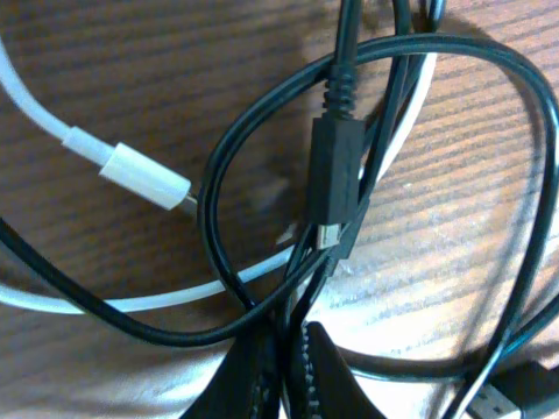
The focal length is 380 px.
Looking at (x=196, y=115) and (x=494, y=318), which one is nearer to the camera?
(x=196, y=115)

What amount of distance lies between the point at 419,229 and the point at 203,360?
70 mm

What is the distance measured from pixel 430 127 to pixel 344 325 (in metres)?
0.060

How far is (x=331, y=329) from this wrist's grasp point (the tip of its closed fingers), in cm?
1.9

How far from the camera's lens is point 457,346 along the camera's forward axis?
4.76 inches

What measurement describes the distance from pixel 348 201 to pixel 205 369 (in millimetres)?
59

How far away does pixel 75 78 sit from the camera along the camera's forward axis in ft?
0.258

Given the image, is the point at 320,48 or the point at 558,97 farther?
the point at 558,97

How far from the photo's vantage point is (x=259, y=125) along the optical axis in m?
0.085

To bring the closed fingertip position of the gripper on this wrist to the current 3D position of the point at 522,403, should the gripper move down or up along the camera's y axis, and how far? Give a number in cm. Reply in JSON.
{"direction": "down", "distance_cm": 2.9}

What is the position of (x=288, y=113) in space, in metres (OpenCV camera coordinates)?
(0.002, -0.023, 0.091)

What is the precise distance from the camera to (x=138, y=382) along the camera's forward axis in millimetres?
95

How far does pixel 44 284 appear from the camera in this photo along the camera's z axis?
8.4cm

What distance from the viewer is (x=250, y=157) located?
91 millimetres

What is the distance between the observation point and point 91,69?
0.259 feet

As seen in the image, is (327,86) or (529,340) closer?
(327,86)

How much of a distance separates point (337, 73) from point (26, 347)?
0.302 ft

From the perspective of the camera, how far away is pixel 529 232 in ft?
0.391

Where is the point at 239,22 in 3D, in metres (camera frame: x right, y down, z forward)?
(-0.009, -0.042, 0.085)

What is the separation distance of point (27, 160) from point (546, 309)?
6.22 inches

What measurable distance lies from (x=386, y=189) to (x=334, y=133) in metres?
0.035

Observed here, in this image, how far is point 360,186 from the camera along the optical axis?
9.2 centimetres

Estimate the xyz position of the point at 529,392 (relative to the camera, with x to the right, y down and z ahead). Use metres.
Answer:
(0.083, 0.061, 0.122)

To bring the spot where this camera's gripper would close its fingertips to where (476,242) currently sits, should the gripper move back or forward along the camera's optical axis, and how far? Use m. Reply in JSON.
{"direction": "forward", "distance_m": 0.019}

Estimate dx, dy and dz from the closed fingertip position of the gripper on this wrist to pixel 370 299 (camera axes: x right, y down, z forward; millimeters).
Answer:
(26, -8, 14)
